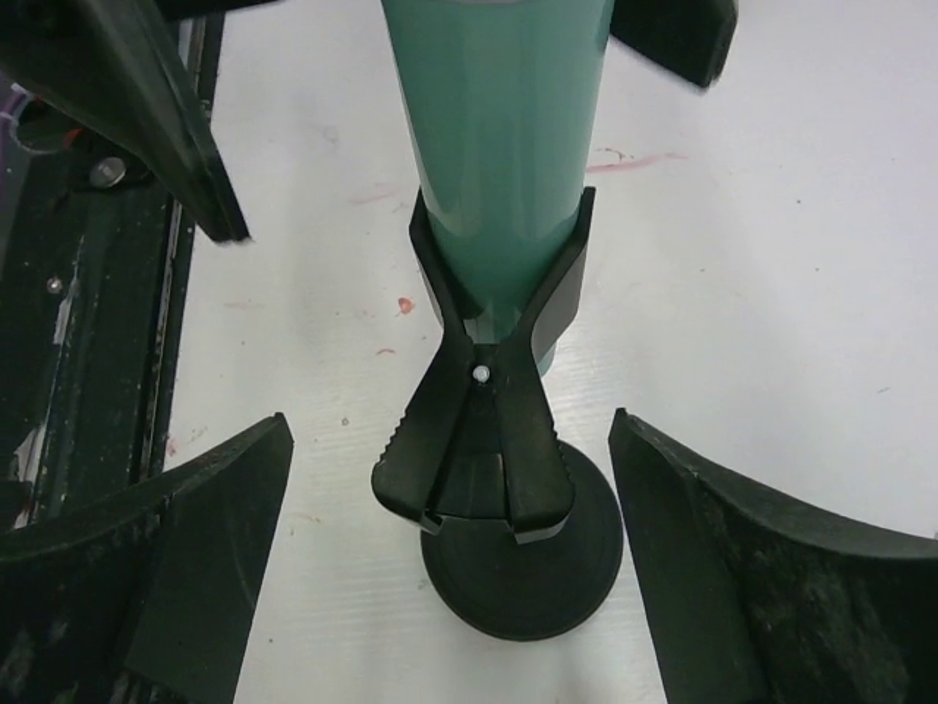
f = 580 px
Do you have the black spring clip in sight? yes
